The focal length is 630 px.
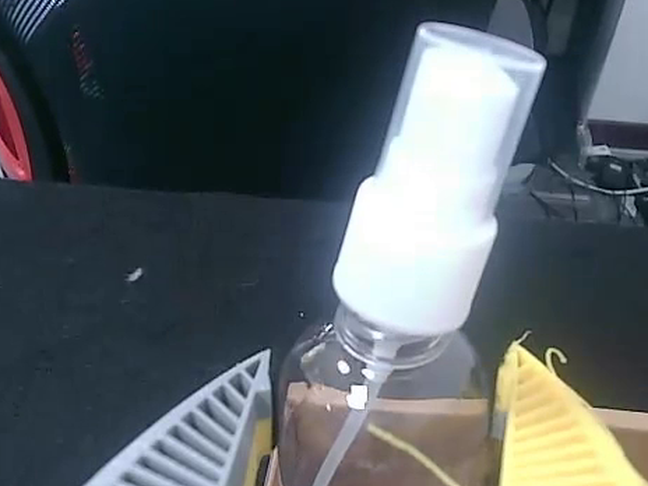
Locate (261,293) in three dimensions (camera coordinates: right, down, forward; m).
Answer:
(-0.027, 0.022, 0.271)

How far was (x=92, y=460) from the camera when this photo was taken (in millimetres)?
211

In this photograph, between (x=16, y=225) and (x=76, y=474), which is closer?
(x=76, y=474)

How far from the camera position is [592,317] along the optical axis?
0.258m

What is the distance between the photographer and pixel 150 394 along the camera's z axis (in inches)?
9.12

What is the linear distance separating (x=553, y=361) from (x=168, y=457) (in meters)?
0.183

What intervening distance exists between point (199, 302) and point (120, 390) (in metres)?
0.050

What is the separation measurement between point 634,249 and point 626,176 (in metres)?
1.400

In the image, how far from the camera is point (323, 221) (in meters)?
0.310

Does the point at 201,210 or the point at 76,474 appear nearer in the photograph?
the point at 76,474

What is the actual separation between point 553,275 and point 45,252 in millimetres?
229

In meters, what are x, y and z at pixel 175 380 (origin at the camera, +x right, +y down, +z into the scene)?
(-0.055, 0.051, 0.236)

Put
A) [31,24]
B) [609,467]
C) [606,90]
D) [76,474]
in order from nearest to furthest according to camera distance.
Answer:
[609,467], [76,474], [31,24], [606,90]

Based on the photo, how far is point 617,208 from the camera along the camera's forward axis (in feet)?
4.891

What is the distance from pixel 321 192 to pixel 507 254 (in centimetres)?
27.0

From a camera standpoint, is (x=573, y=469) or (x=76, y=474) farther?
(x=76, y=474)

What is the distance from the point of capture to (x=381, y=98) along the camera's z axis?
0.469 meters

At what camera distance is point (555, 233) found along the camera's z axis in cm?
30.0

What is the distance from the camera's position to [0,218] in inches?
12.35

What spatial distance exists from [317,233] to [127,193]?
0.102 meters

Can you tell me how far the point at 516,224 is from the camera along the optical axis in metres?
0.307

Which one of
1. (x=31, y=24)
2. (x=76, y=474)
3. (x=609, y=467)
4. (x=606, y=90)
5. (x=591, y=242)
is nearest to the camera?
(x=609, y=467)

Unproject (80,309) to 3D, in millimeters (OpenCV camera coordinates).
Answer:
(-100, 28, 266)
